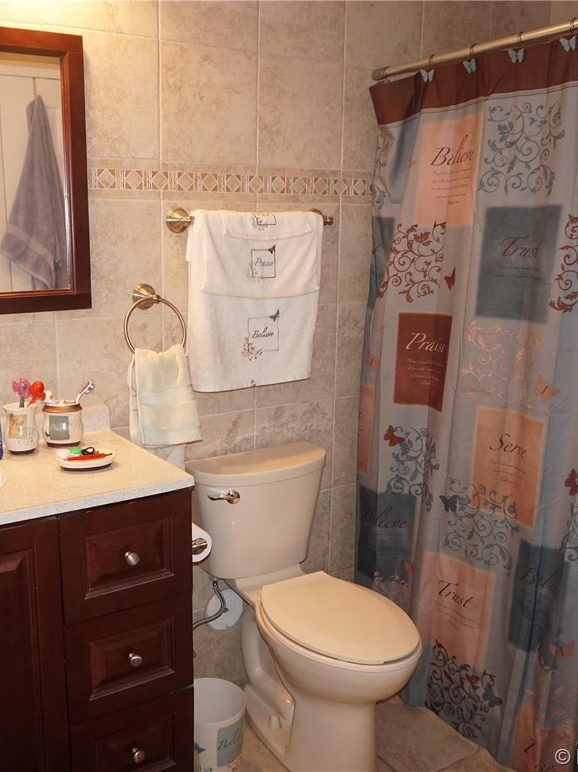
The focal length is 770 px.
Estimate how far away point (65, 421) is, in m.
1.887
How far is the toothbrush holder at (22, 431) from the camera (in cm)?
186.9
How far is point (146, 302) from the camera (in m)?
2.017
